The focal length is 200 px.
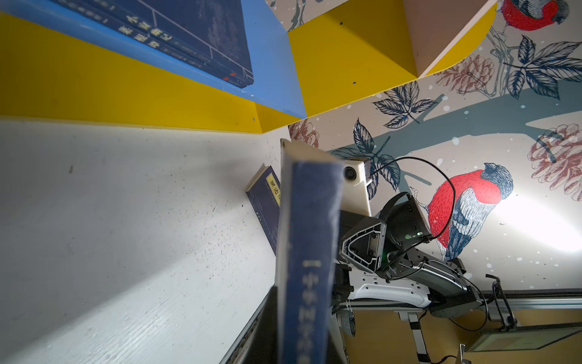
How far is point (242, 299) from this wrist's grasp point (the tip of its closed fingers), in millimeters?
338

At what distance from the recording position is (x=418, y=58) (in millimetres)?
402

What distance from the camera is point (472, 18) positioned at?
8.76 inches

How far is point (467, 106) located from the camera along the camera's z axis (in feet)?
2.125

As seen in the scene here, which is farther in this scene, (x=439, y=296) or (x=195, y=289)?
(x=439, y=296)

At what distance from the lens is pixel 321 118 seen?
32.59 inches

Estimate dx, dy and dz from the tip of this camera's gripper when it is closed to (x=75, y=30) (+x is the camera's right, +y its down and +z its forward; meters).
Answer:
(-0.110, -0.122, 0.011)

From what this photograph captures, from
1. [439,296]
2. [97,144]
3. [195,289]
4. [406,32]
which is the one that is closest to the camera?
[97,144]

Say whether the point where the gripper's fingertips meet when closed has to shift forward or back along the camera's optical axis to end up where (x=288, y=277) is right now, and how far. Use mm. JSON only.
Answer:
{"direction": "back", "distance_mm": 44}

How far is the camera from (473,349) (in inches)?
27.41

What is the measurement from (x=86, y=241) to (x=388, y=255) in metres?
0.414

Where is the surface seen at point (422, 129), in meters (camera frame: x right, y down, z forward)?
(0.453, -0.154, 0.699)

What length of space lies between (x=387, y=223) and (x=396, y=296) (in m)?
0.266

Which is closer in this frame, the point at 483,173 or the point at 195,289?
the point at 195,289

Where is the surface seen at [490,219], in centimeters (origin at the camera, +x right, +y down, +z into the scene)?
(65.0, 12.7, 66.1)

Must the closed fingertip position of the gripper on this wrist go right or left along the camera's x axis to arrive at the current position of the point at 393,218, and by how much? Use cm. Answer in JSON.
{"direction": "right", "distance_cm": 17.2}

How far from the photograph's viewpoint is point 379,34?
0.443 metres

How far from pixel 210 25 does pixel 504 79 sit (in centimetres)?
84.8

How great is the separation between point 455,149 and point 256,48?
0.701 m

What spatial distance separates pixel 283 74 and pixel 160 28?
12.38 inches

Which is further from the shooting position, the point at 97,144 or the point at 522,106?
the point at 522,106

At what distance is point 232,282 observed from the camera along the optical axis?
0.364 meters

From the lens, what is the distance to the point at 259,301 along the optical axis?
0.422 m

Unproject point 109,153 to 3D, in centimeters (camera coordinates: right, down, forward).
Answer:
(-20.2, -2.5, 22.9)

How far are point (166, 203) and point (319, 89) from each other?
15.94 inches

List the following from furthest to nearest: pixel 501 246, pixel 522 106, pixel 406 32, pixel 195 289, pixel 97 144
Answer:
pixel 501 246
pixel 522 106
pixel 406 32
pixel 195 289
pixel 97 144

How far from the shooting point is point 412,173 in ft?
2.382
